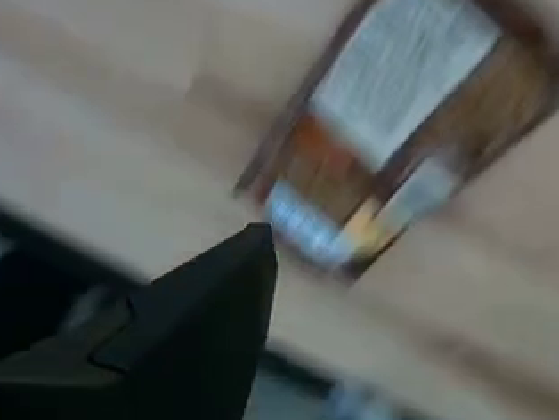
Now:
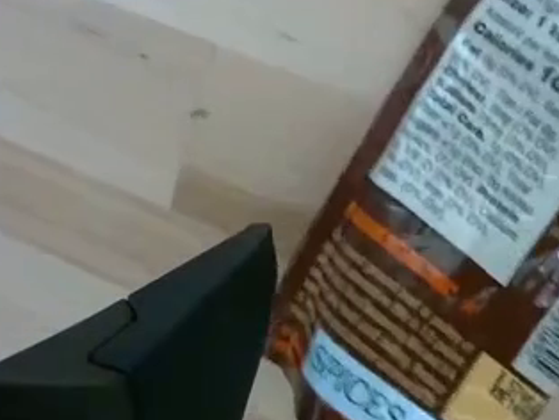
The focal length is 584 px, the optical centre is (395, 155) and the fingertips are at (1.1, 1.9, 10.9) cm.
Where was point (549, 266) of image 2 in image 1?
[406, 159]
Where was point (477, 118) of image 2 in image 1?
[374, 67]
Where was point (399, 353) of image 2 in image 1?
[322, 196]
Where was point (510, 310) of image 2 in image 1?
[386, 176]
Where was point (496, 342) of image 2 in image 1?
[379, 190]
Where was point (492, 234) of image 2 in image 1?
[381, 132]
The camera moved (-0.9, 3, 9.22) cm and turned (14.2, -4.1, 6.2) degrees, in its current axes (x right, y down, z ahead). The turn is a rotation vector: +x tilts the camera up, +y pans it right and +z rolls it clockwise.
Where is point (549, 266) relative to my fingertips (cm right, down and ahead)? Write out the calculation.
In image 1: (406, 159)
Lens distortion: small
Corrected for the turn = (406, 159) rotated by (-14.2, 4.1, -6.2) degrees = (458, 304)
Shift in x = 458 - 549 = -91 px
Pixels from centre = 458 - 395 = 63 px
Depth = (focal length * move right - pixels from centre * move ahead) / shift = (584 * (-0.9) - 63 * 9.22) / (-91) = (-525.6 - 580.86) / (-91) = -1106.46 / (-91) = 12.2 cm
Right of the camera = (x - centre x) * depth / focal length = (549 - 395) * 12.2 / 584 = 3.2 cm
Down from the camera = (y - centre y) * depth / focal length = (266 - 155) * 12.2 / 584 = 2.3 cm
Offset = (right, down, depth) - fingertips = (3.2, 2.3, 12.2) - (1.1, 1.9, 10.9) = (2.1, 0.4, 1.3) cm
Is that point where the fingertips would close? maybe
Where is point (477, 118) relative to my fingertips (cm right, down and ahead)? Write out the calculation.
In image 1: (374, 67)
Lens distortion: small
Corrected for the turn = (374, 67) rotated by (-14.2, 4.1, -6.2) degrees = (414, 213)
Shift in y = 213 - 118 = 95 px
Pixels from centre = 213 - 155 = 58 px
Depth = (focal length * move down - pixels from centre * move ahead) / shift = (584 * 3 - 58 * 9.22) / 95 = (1752 - 534.76) / 95 = 1217.24 / 95 = 12.8 cm
Right of the camera = (x - centre x) * depth / focal length = (477 - 395) * 12.8 / 584 = 1.8 cm
Down from the camera = (y - centre y) * depth / focal length = (118 - 155) * 12.8 / 584 = -0.8 cm
Offset = (right, down, depth) - fingertips = (1.8, -0.8, 12.8) - (1.1, 1.9, 10.9) = (0.7, -2.7, 1.9) cm
Is that point where the fingertips would close? no
